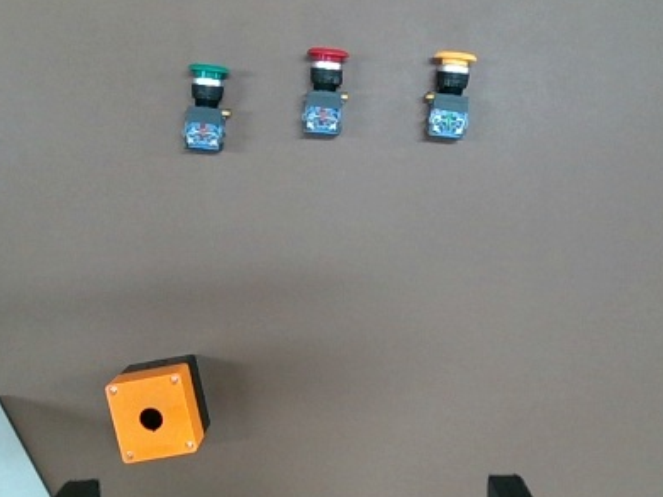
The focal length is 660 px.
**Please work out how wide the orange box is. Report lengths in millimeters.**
about 85 mm

